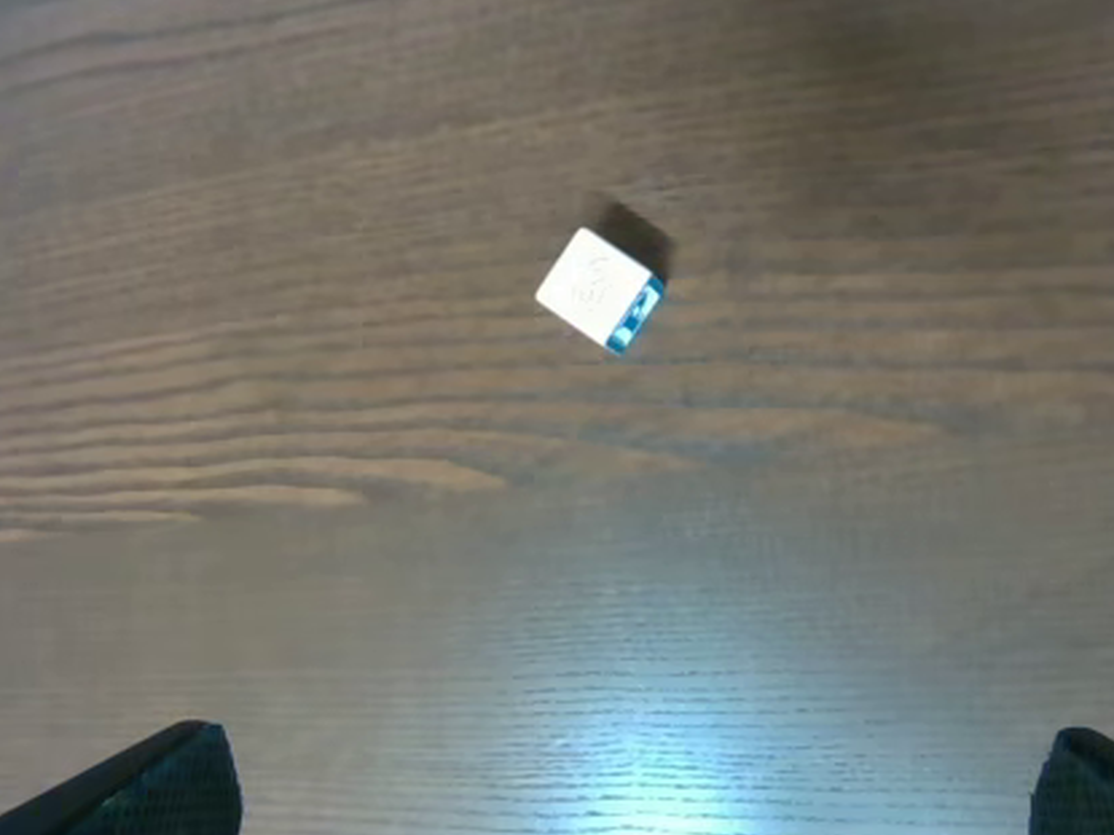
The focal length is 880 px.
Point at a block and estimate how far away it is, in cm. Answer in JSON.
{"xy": [599, 288], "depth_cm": 29.6}
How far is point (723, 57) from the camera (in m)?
0.32
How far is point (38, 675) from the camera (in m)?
0.38
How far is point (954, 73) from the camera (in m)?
0.30
